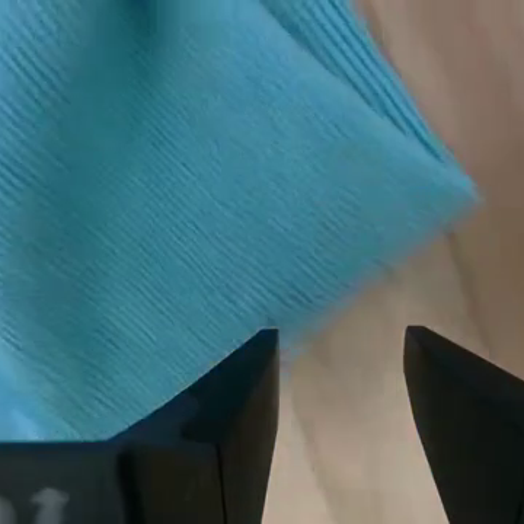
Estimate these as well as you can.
Input: Estimate the distance from the camera to the turquoise towel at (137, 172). Round it.
Output: 13 cm
Input: How much higher or lower than the tool line is the turquoise towel, as seen by the wrist camera? Round it.
Output: up: 4 cm
Input: Which way should the end effector shift to line up with the turquoise towel, left or right?
Output: left
